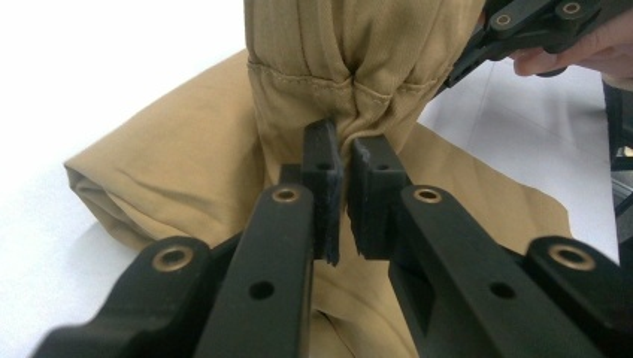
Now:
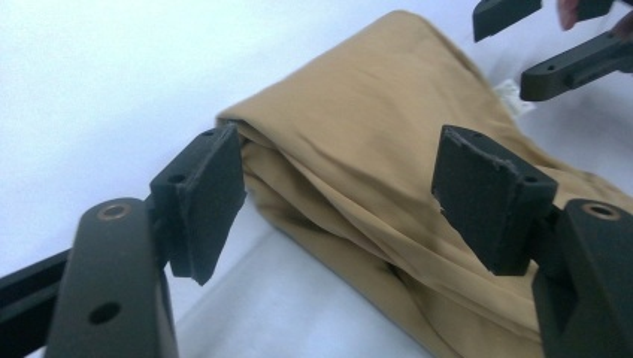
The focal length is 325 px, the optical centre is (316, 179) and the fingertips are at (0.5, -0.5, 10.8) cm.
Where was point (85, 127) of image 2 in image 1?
out of view
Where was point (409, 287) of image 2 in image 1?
[335, 325]
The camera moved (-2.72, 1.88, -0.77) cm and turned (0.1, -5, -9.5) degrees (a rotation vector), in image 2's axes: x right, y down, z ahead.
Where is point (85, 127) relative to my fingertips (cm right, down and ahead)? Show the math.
Match in image 1: out of view, so can't triangulate
Depth by eye ~ 15.6 cm
Right of the camera = (x - centre x) * depth / focal length = (85 - 316) * 15.6 / 325 = -11.1 cm
Down from the camera = (y - centre y) * depth / focal length = (127 - 179) * 15.6 / 325 = -2.5 cm
From the fingertips = (right, down, depth) - fingertips = (-11.1, -2.5, 15.6) - (0.5, -0.5, 10.8) = (-11.6, -2.0, 4.8) cm
Between the fingers? no
